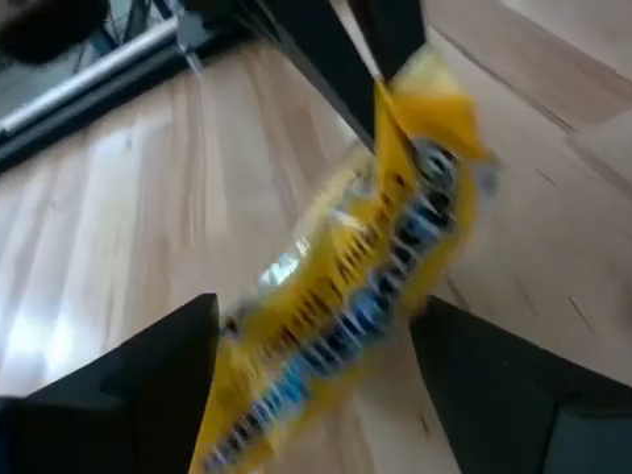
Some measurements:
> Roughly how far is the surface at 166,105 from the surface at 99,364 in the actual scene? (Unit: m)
About 0.392 m apart.
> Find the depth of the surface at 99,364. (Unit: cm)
It's roughly 6.5 cm from the lens.
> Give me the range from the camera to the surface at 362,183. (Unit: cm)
Maybe 9.1 cm.
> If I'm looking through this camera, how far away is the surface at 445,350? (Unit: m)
Roughly 0.091 m from the viewpoint.
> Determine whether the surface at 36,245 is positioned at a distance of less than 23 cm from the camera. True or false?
false
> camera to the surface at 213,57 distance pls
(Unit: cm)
Somewhere near 43.4 cm.
